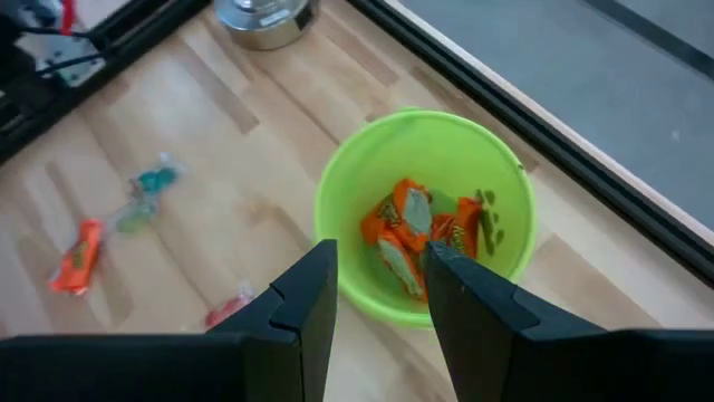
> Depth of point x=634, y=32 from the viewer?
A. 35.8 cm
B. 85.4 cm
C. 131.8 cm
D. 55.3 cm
C.
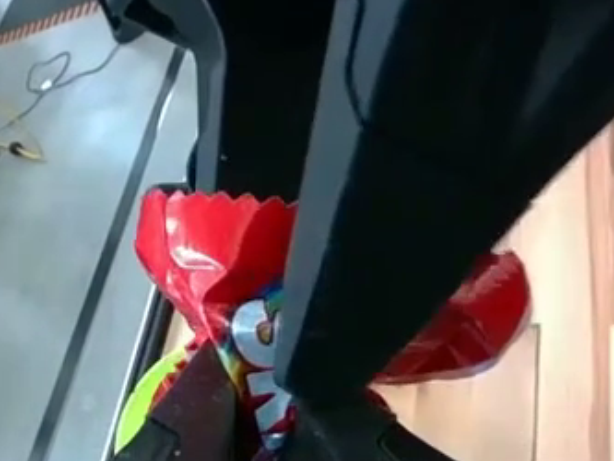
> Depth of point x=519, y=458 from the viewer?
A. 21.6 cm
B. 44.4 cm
B.
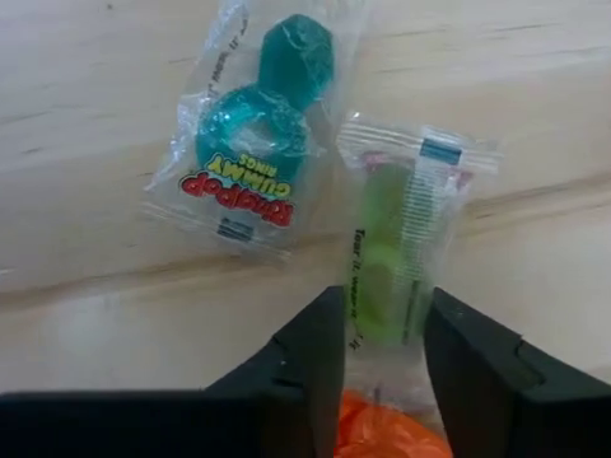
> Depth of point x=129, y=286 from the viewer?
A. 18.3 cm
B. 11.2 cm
B.
